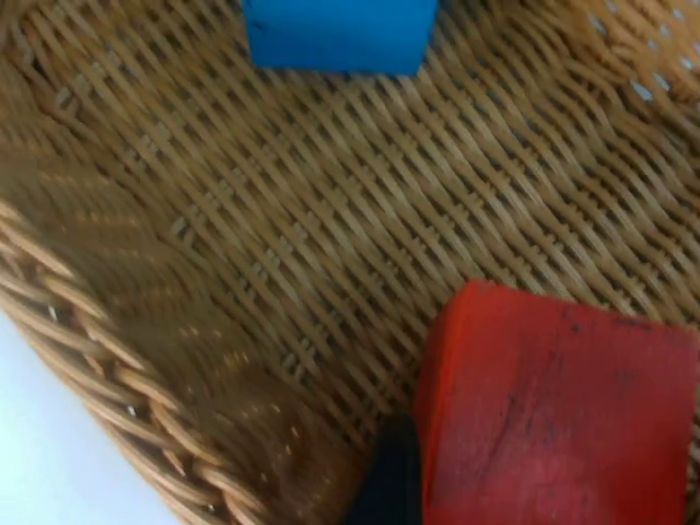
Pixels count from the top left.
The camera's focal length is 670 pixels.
| Distance (the basket floor @ <327, 241>, the red cube @ <558, 417>) (cm) | 8.3 |
| the red cube @ <558, 417> vs the basket floor @ <327, 241> nearer camera | red cube |
| the point at <360, 329> → the blue cube @ <334, 32> length (cm) | 8.0 |
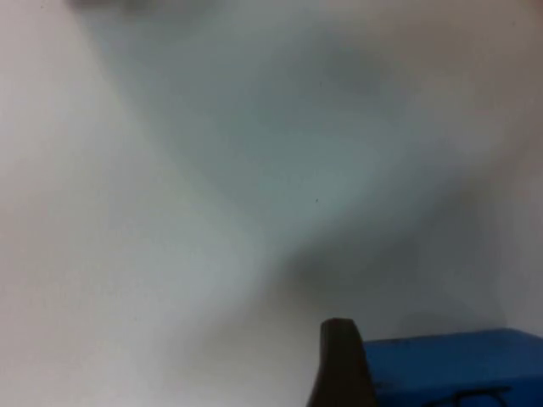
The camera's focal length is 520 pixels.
| Distance (the point at <444, 277>, the point at <200, 119>) (cm) | 8.2 |
| the point at <111, 328> → the point at <92, 124> length (cm) | 5.8 |
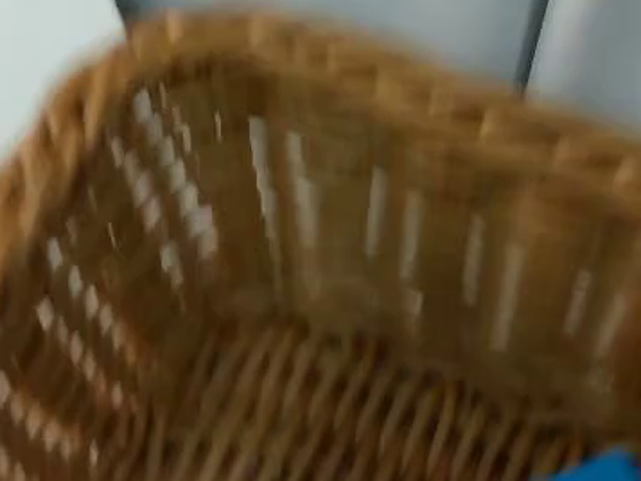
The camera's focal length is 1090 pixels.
| Distance (the point at <212, 472>, the point at <632, 322>) (cm) | 8.9 |
| the point at <491, 24> → the point at <9, 334> length (cm) | 12.9 |
